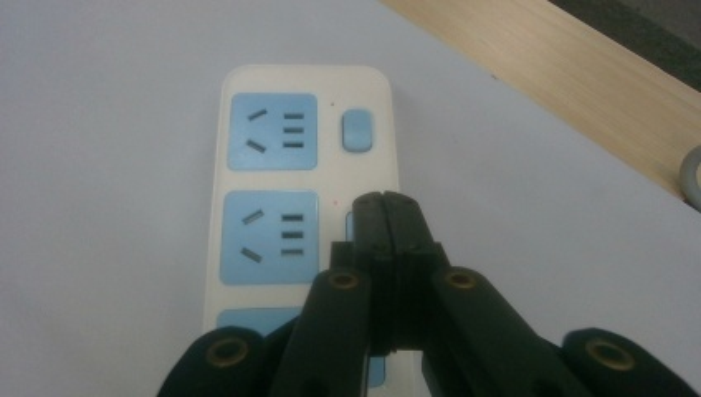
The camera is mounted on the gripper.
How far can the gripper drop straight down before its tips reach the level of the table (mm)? 52 millimetres
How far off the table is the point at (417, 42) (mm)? 0 millimetres
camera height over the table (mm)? 160 millimetres
